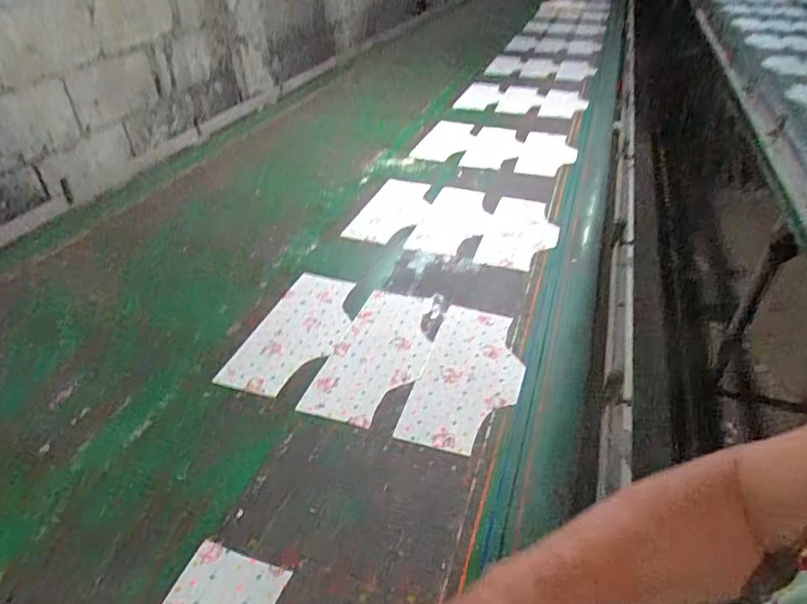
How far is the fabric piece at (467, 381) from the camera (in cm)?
82.0
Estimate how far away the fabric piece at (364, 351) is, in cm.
85.6
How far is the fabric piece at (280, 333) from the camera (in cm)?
90.0
